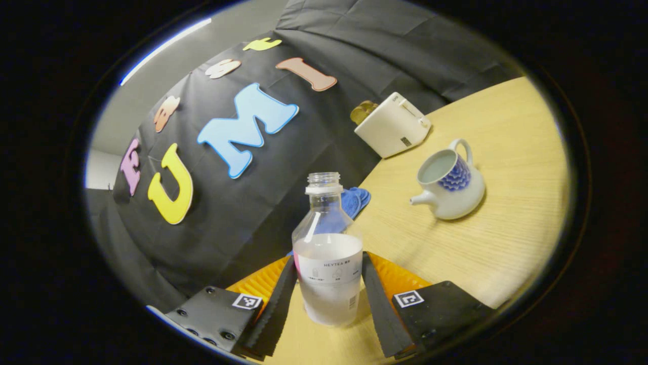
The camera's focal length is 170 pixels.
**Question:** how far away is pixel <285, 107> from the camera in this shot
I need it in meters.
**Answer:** Relative to the camera, pixel <285, 107> sits at a depth of 0.537 m.

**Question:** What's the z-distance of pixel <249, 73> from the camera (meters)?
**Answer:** The camera sees pixel <249, 73> at a depth of 0.518 m.

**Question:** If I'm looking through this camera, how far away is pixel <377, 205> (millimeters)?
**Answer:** Measured from the camera, pixel <377, 205> is 347 mm away.

